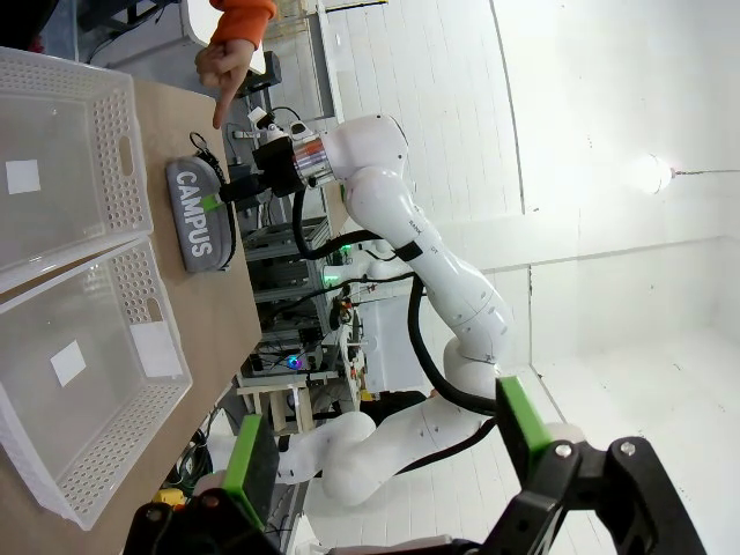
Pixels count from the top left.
Need depth of the pouch located at (x=197, y=226) from the camera.
A. 0.3 metres
B. 0.2 metres
C. 0.7 metres
D. 0.5 metres
=> C
Report the depth value at the spot at pixel (x=295, y=276).
A. 2.8 metres
B. 6.0 metres
C. 0.6 metres
D. 1.3 metres
=> A
Give me the depth of the spot at pixel (x=707, y=86).
A. 5.2 metres
B. 3.1 metres
=> B
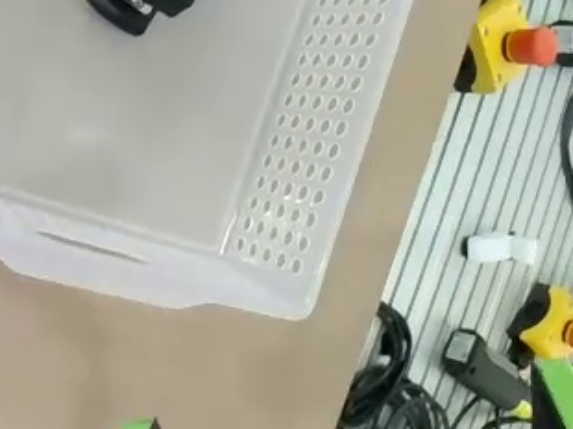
Need depth of the larger basket located at (x=329, y=108) from the camera.
A. 0.5 metres
B. 0.8 metres
C. 0.3 metres
=> C
Report the depth value at the spot at pixel (x=516, y=115).
A. 0.7 metres
B. 0.5 metres
C. 0.2 metres
D. 0.3 metres
=> A
Give me the depth of the spot at pixel (x=19, y=206).
A. 0.4 metres
B. 0.3 metres
C. 0.6 metres
=> B
